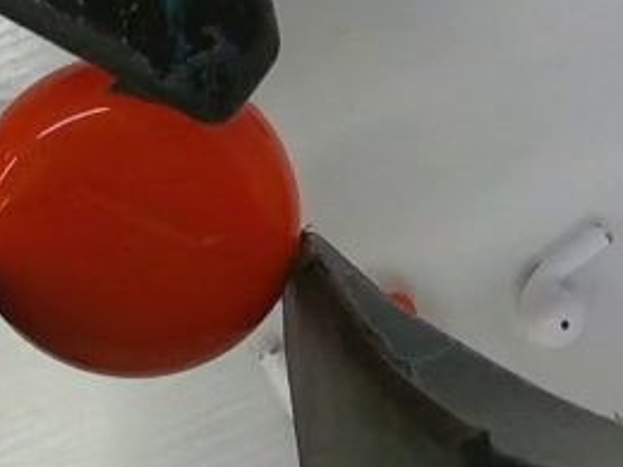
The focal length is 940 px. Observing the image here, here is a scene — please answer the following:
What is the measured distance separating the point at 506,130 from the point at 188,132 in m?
0.141

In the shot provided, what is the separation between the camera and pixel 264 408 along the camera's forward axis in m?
0.249

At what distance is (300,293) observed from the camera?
0.430 ft

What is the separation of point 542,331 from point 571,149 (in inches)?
1.83

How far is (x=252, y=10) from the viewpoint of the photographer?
95 millimetres

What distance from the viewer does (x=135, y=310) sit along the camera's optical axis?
13.2 cm

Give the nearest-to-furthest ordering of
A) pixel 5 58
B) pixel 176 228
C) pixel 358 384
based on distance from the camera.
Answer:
pixel 358 384 < pixel 176 228 < pixel 5 58

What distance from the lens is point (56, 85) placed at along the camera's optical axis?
126 millimetres

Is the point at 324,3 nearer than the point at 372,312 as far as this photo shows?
No

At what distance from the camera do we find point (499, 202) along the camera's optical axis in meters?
0.250

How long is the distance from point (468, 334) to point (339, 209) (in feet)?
0.149

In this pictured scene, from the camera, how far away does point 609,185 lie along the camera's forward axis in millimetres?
252

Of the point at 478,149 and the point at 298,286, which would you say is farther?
the point at 478,149

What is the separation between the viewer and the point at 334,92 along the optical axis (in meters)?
0.244

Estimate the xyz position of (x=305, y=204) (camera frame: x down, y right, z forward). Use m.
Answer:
(-0.008, -0.002, 0.246)

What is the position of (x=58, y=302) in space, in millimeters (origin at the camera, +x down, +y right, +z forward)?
(10, -36, 131)

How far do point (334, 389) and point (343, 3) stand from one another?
15.4 cm

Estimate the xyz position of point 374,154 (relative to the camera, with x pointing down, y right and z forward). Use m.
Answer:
(-0.021, 0.016, 0.247)

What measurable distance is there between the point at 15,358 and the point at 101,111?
13.9 centimetres

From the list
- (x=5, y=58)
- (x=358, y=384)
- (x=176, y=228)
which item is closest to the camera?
(x=358, y=384)

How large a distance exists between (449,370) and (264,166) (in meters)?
0.045

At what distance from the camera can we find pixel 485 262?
0.251 meters

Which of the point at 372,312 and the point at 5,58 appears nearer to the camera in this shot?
the point at 372,312
